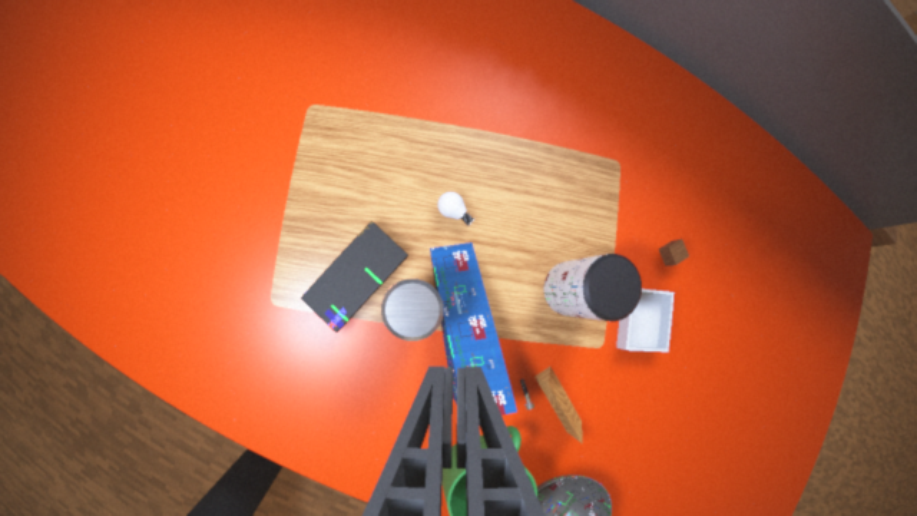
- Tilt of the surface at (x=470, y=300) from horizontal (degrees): 30
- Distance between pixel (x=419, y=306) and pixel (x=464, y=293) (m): 0.116
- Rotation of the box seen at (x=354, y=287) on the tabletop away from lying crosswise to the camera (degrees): 48
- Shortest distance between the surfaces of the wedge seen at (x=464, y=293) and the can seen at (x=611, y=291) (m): 0.076
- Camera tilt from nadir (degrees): 9
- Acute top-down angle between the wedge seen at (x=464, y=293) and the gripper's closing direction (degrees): 81
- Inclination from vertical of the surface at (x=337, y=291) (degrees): 90
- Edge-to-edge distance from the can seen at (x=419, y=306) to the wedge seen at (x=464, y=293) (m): 0.007
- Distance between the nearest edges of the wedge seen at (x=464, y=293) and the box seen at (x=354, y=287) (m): 0.026
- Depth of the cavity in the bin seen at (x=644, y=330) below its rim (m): 0.022
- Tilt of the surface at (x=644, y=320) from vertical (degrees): 90
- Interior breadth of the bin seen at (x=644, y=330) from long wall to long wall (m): 0.058
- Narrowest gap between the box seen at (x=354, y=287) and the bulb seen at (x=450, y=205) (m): 0.060
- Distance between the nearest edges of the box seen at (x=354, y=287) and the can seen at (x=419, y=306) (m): 0.010
